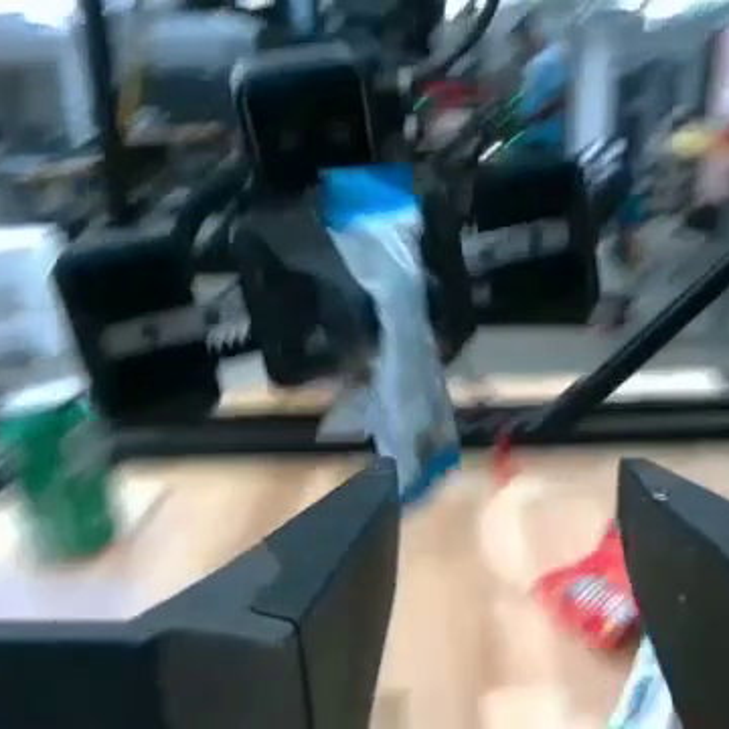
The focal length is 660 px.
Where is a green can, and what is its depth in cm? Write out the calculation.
Location: (47, 426)
Edge pixels: (31, 388), (90, 556)
Size in pixels = sqrt((90 - 31)**2 + (556 - 388)**2) = 178 px
Actual size ~ 12.9 cm
Depth = focal length * actual size / size in pixels = 660 * 12.9 / 178 = 47.8 cm
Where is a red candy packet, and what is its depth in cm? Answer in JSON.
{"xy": [582, 590], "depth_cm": 44.2}
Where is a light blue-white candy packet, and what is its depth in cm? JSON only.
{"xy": [420, 448], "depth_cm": 17.7}
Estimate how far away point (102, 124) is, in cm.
85.8
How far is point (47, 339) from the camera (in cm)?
336.9
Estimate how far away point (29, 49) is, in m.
3.873
